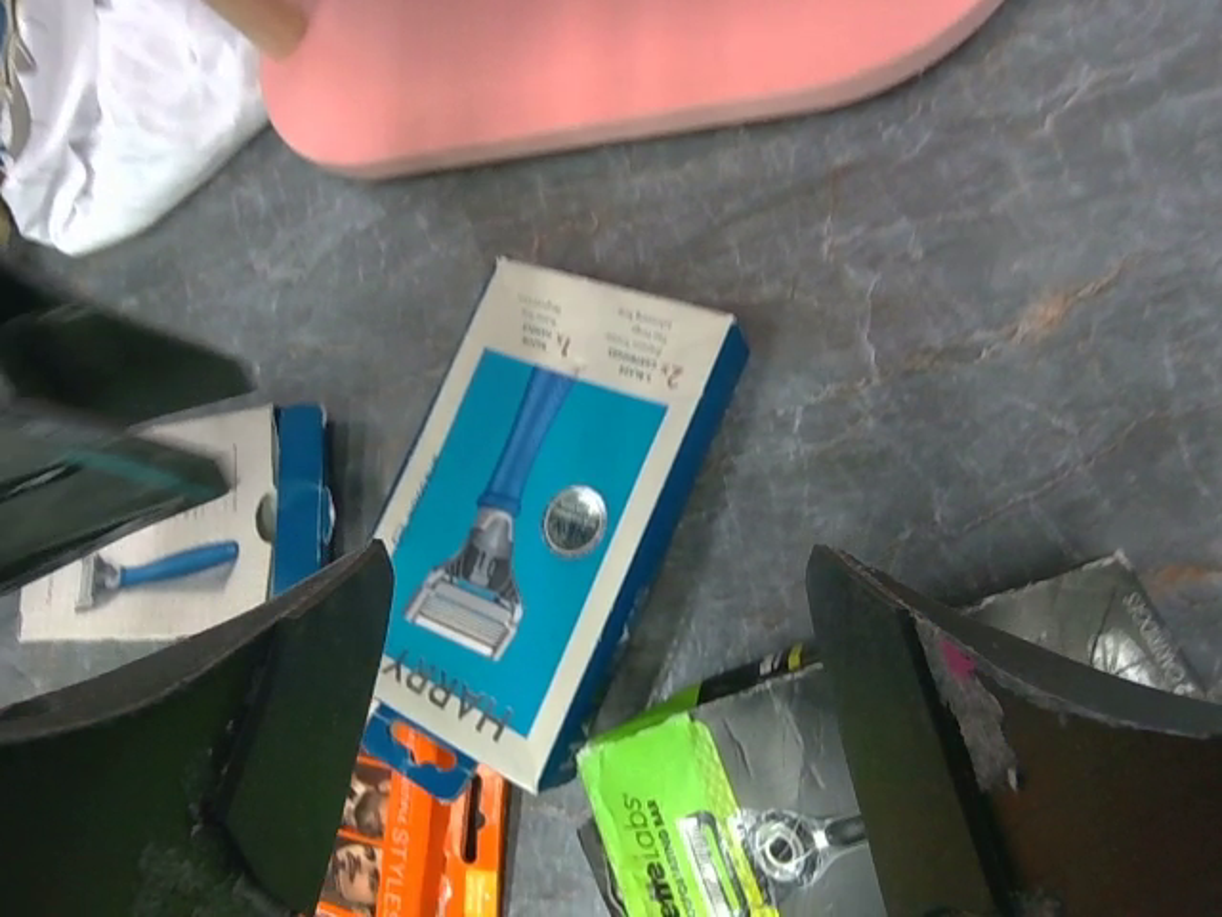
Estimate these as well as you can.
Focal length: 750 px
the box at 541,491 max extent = 18.8 centimeters.
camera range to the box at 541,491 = 29.4 centimeters.
